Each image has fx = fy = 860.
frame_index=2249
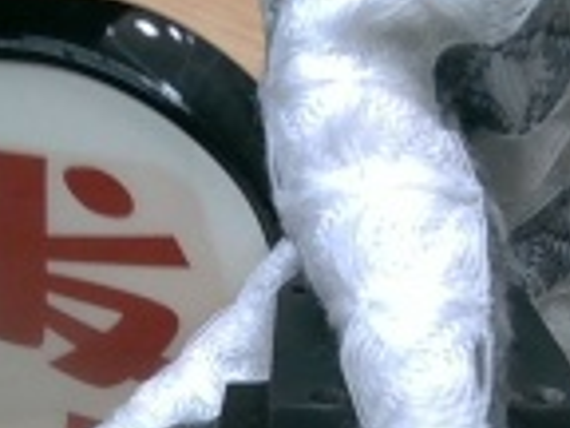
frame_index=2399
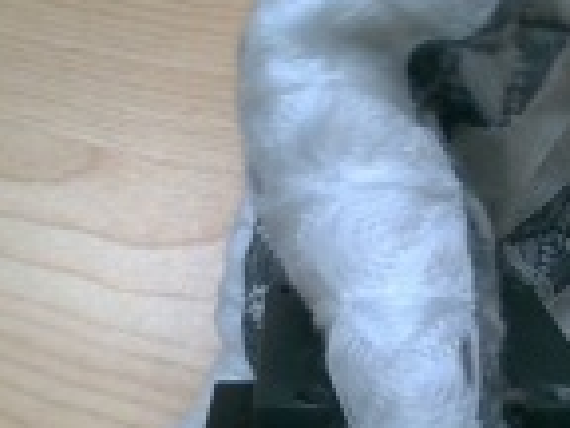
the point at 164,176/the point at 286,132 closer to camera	point at 286,132
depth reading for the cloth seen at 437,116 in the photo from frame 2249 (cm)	8.0
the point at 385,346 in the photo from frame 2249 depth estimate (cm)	7.2
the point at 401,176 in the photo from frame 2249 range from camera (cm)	7.6
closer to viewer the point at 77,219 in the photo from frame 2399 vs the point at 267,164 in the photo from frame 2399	point at 267,164 in the photo from frame 2399
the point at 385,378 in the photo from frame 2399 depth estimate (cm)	7.0
